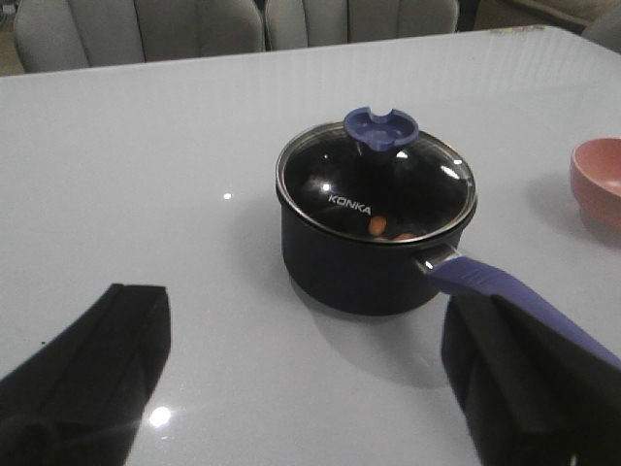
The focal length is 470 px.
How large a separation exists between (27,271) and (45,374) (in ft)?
1.399

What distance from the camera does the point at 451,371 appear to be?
102 millimetres

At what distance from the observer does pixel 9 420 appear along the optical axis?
0.219ft

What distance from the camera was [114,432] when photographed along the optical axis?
80 millimetres

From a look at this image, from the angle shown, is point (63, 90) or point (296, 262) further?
point (63, 90)

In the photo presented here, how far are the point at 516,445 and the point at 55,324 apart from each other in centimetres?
40.5

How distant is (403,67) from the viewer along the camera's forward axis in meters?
0.855

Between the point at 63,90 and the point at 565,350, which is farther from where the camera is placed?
the point at 63,90

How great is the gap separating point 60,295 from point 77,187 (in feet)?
0.551

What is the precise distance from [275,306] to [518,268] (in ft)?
0.781

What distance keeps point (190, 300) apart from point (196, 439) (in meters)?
0.125

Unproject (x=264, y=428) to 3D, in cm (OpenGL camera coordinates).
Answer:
(-3.3, -15.0, -33.2)

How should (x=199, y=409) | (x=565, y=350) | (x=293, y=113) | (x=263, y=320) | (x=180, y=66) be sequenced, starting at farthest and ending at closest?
(x=180, y=66)
(x=293, y=113)
(x=263, y=320)
(x=199, y=409)
(x=565, y=350)

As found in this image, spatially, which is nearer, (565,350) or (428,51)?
(565,350)

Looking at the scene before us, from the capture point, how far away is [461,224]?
0.371 meters

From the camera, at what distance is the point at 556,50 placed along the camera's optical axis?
938mm

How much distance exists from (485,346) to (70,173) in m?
0.579

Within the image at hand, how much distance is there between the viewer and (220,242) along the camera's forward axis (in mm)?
478

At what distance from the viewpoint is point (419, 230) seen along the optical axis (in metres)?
0.357

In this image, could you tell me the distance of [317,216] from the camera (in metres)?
0.367

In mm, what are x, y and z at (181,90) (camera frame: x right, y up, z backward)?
(-205, 191, -756)

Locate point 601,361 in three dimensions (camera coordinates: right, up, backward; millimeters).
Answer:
(46, -24, -77)

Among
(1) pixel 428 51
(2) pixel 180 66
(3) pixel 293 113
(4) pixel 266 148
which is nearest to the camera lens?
(4) pixel 266 148
